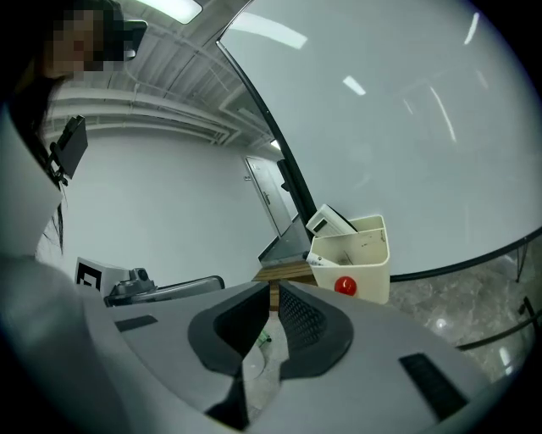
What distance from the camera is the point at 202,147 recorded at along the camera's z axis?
6.105ft

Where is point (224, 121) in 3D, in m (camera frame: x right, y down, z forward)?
(-0.724, -1.493, 1.715)

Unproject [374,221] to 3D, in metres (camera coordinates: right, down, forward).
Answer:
(0.182, 0.011, 0.188)

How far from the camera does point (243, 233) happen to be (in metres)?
2.013

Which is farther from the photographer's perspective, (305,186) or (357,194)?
(305,186)

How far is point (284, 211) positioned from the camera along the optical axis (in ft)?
11.859

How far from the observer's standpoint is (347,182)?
0.670 ft

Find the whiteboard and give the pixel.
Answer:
(406, 126)

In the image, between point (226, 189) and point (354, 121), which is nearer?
point (354, 121)

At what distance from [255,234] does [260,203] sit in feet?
2.571

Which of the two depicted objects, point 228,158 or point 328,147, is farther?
point 228,158

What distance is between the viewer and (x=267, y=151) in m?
4.271

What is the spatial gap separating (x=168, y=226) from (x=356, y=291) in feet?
4.994

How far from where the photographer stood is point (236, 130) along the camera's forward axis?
2070mm

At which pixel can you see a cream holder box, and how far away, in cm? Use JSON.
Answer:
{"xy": [356, 258], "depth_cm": 18.5}

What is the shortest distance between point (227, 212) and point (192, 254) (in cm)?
83.0

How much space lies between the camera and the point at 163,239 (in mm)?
1029

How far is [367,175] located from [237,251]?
1.830m

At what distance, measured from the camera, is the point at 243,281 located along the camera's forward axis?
1.663 meters
